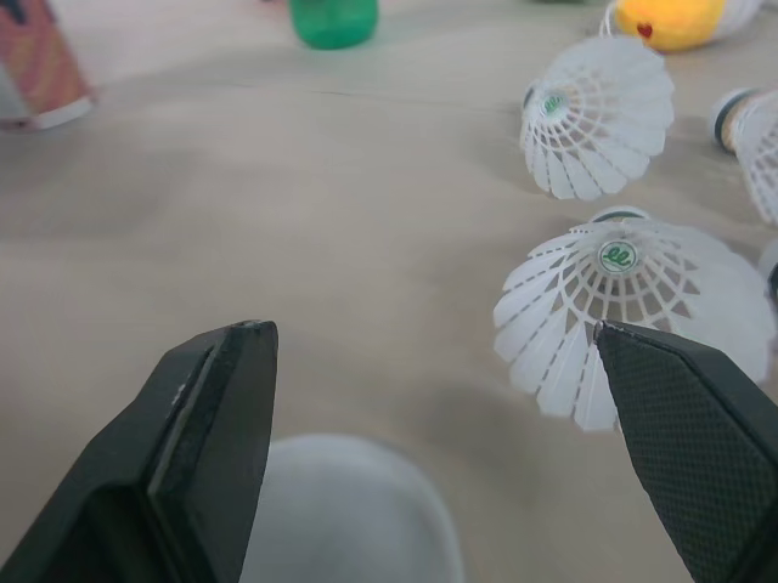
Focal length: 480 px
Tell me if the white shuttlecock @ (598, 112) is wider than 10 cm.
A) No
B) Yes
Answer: A
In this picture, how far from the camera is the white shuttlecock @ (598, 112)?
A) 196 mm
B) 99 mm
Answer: A
